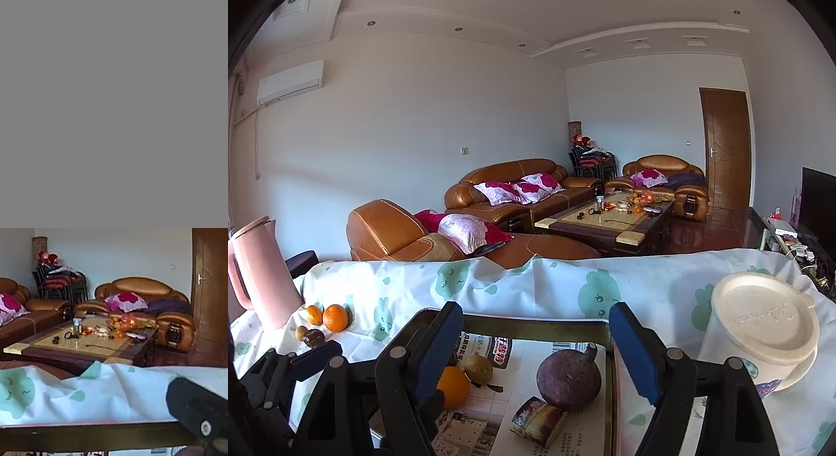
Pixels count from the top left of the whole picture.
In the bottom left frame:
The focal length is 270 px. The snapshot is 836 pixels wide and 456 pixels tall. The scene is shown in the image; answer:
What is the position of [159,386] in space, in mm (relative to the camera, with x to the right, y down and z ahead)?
(48, 44, 276)

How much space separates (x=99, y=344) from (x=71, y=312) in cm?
214.6

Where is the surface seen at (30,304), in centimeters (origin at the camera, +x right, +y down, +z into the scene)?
(-107.5, -53.8, 347.4)

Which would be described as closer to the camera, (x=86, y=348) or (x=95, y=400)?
(x=95, y=400)

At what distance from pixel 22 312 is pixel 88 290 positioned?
1.707m

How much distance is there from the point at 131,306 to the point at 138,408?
3341mm

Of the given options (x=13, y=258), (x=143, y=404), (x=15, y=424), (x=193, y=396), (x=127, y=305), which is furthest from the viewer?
(x=13, y=258)

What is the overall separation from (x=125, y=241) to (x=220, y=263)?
1.550 m

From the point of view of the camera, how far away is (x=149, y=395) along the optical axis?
267 millimetres

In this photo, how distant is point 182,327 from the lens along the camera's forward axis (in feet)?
10.832

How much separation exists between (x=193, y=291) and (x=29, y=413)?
435.4 cm

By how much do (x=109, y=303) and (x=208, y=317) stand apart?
5.689ft

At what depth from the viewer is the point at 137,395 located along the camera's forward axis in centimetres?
26.4

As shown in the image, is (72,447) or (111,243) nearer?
(72,447)

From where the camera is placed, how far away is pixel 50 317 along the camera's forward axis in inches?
124.06

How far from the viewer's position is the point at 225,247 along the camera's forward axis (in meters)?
3.968

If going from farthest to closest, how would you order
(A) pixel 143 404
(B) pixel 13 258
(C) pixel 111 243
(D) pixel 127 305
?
1. (C) pixel 111 243
2. (B) pixel 13 258
3. (D) pixel 127 305
4. (A) pixel 143 404

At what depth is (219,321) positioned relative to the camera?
167.47 inches

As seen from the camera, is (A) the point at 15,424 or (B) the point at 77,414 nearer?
(A) the point at 15,424

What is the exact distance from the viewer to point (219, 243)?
3974 mm

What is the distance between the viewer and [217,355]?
3670 mm

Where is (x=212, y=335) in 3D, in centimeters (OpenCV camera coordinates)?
(166.8, -20.6, 431.2)

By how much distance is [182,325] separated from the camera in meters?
3.300
